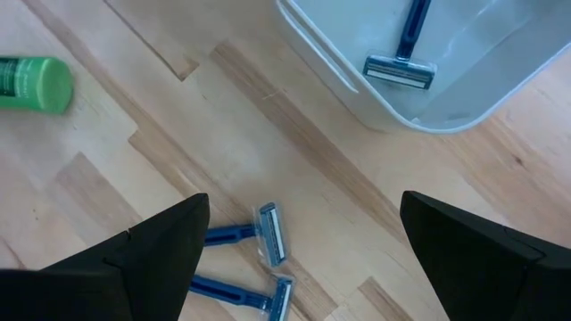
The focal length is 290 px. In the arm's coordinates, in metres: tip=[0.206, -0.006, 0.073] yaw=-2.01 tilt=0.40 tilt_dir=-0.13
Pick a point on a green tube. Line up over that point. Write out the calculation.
Green tube: pixel (37, 80)
Where the gripper would land: (315, 190)
Error right in the image: about -0.176 m
Error up in the image: about 0.070 m
Image right, in the arm's axes = (cos(yaw), sin(yaw)) = (cos(-2.01), sin(-2.01)) = (-0.425, -0.905)
Image up, in the arm's axes = (-sin(yaw), cos(yaw)) = (0.905, -0.425)
Move = error right * image right + error up * image up = -0.176 * (-0.425, -0.905) + 0.070 * (0.905, -0.425) = (0.138, 0.130) m
Target = tip + move = (0.206, -0.006) + (0.138, 0.130) = (0.344, 0.124) m
Length of the move = sqrt(0.138^2 + 0.130^2) = 0.190 m
Lined up before the move (within 0.02 m)? 0.190 >= 0.02, so no
